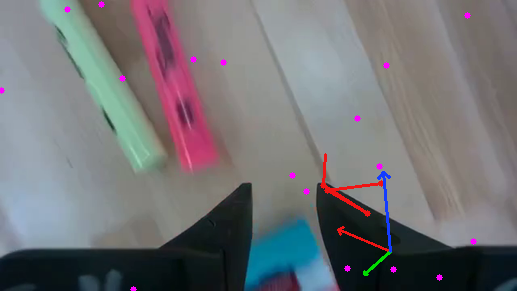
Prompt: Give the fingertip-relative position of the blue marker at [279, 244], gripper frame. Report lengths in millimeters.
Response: left: 1, then down: 38, then forward: 13

